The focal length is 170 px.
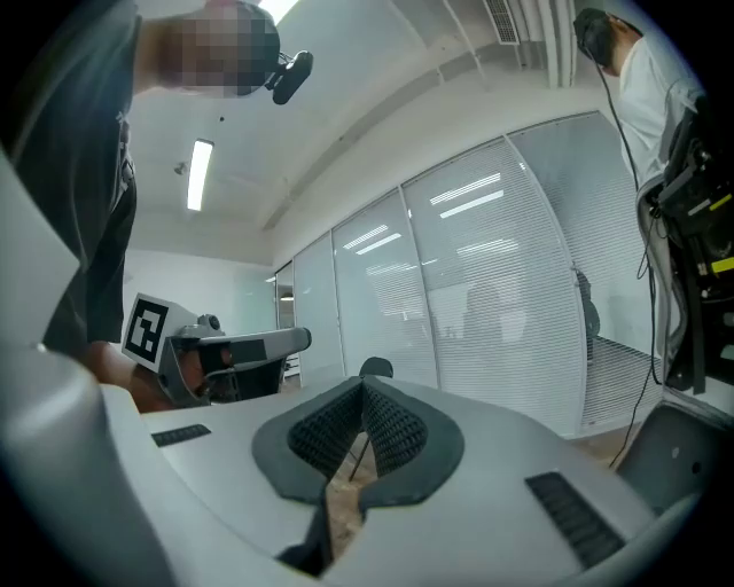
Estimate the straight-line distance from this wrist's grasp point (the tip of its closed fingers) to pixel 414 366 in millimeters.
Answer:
1609

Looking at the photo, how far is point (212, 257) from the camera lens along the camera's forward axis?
311.8cm

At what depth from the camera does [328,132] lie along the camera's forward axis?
6.495 feet

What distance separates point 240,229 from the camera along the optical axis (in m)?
3.62

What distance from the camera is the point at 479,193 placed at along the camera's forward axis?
1.22m

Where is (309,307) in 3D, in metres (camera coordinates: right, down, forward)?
(-0.933, 0.281, 2.733)

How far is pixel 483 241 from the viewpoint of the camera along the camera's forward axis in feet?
3.96

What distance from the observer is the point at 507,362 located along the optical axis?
101.9cm

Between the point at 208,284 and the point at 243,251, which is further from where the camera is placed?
the point at 243,251

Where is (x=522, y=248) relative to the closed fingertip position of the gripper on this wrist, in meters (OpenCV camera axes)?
(1.158, -0.366, 0.900)

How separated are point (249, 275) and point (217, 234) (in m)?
1.29

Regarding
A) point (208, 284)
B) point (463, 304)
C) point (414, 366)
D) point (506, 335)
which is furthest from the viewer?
point (208, 284)

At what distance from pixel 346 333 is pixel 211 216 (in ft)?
13.82

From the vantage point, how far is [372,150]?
206.7 centimetres

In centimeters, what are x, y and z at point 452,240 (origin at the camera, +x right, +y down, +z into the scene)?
(74.6, -43.8, 138.2)

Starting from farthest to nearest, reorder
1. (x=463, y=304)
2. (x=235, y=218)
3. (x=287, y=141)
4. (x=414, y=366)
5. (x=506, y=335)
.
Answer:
(x=235, y=218) > (x=287, y=141) > (x=414, y=366) > (x=463, y=304) > (x=506, y=335)

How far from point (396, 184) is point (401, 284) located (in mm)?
1166

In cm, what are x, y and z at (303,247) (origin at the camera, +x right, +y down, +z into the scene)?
(-115.4, -79.7, 301.7)

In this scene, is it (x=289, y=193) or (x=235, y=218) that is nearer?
(x=289, y=193)

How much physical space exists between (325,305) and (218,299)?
2687mm

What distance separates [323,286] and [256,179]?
2502mm

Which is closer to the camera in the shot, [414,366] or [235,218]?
[414,366]

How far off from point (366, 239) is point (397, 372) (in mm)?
1519

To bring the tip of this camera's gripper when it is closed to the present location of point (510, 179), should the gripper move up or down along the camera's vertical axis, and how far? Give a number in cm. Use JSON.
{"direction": "up", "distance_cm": 97.0}

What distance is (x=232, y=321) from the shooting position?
3.19m

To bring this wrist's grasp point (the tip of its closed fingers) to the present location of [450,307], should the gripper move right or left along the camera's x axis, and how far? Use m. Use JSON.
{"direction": "right", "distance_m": 0.708}

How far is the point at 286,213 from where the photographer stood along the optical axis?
150.23 inches
